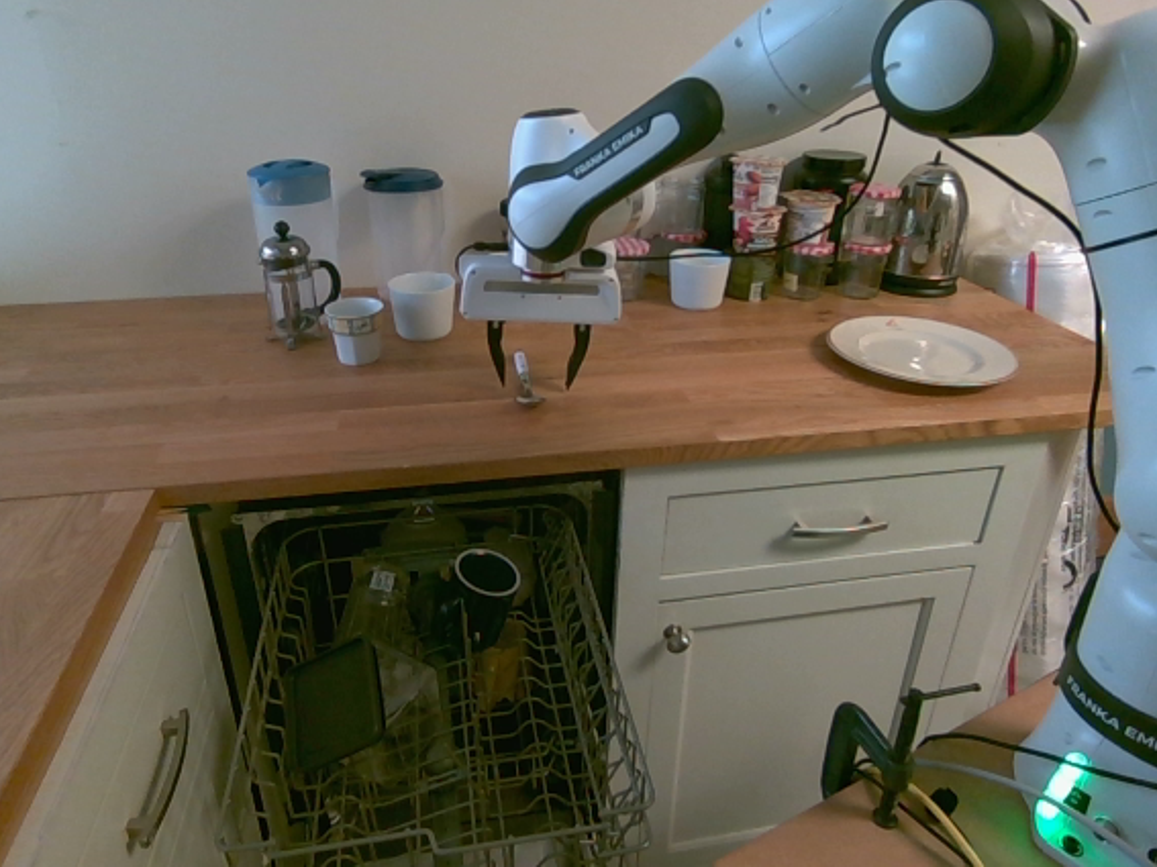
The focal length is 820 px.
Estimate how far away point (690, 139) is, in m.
0.703
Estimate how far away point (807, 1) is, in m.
0.637
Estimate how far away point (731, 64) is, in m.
0.688
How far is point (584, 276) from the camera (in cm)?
97.7
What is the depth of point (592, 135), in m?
0.885
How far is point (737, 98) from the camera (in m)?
0.689
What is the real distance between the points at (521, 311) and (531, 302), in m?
0.017
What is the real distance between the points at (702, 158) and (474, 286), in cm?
35.8
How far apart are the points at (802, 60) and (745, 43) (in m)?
0.056
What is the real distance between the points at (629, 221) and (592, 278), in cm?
12.4
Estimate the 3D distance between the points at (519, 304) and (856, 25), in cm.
49.9
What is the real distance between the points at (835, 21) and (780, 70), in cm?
5.4
